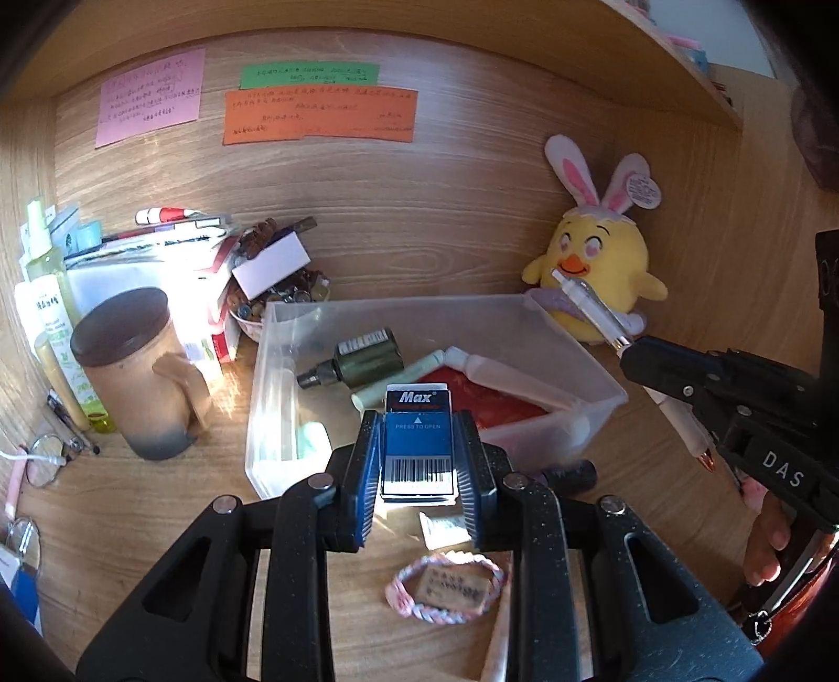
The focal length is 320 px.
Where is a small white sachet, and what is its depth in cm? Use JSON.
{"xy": [443, 528], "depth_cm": 18.0}
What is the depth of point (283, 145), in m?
0.271
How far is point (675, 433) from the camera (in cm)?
27.1
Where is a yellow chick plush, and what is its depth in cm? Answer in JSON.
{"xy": [598, 263], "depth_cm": 32.8}
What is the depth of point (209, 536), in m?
0.053
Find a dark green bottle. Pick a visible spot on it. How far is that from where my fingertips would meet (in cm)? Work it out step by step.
Where the fingertips would meet: at (419, 424), depth ~ 13.1 cm
Dark green bottle: at (362, 360), depth ~ 26.2 cm
Ahead = object depth - fingertip depth = 26.2 - 13.1 = 13.1 cm
Right of the fingertips ~ -4.7 cm
Down from the fingertips ~ -1.8 cm
Total distance = sqrt(ahead**2 + right**2 + down**2) = sqrt(13.1**2 + (-4.7)**2 + (-1.8)**2) = 14.0 cm
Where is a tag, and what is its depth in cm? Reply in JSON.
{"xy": [446, 583], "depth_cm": 14.8}
